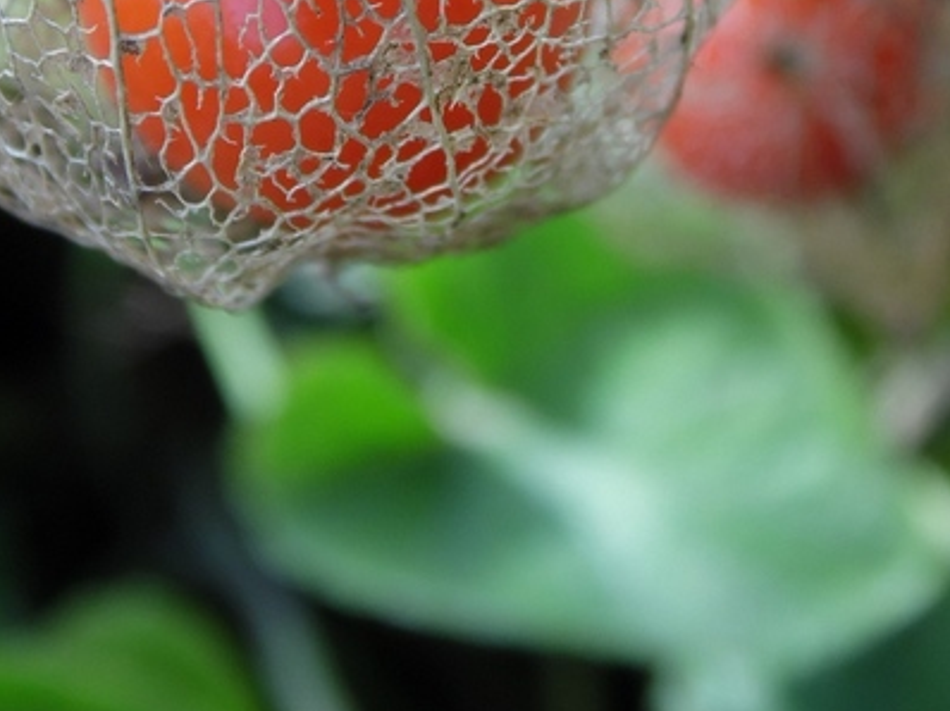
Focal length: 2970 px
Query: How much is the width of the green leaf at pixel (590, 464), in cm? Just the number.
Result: 2.1
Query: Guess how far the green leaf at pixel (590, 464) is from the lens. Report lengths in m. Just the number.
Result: 0.164
